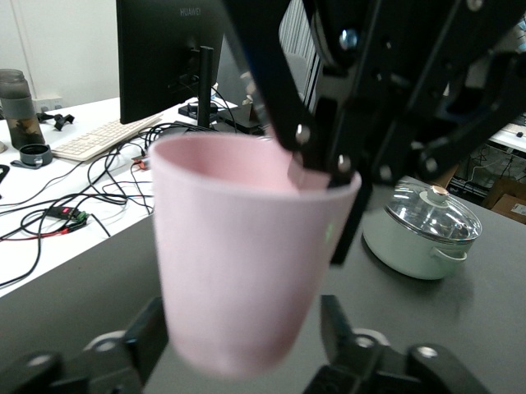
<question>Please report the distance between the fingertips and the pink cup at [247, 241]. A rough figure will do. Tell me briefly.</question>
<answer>The gap from the gripper tips to the pink cup at [247, 241] is around 3 inches.</answer>
